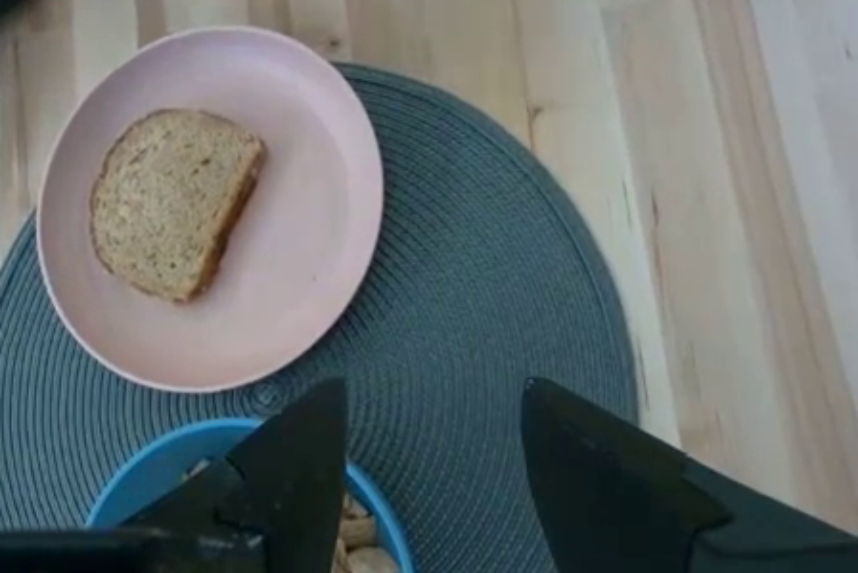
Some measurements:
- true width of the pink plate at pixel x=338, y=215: 19.1 cm
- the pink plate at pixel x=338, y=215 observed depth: 32.7 cm
